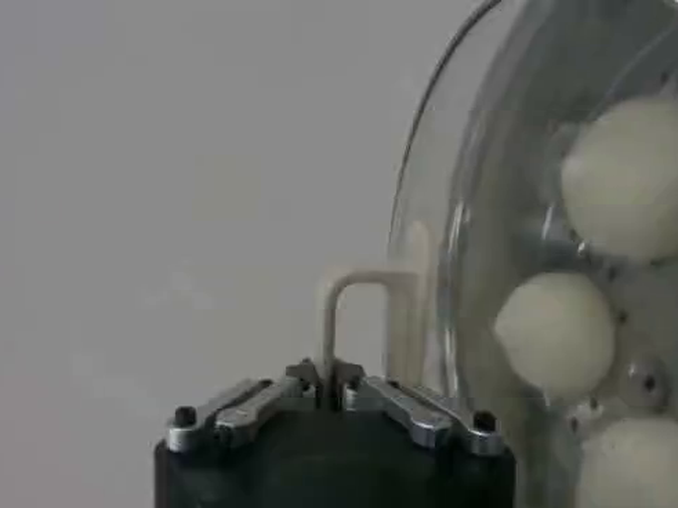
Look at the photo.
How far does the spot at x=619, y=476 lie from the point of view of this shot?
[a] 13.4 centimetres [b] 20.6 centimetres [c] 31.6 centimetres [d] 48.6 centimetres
b
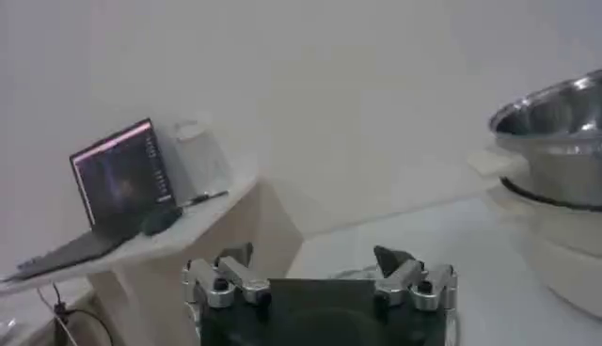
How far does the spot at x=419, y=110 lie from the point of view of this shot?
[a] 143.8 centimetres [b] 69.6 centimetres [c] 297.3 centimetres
b
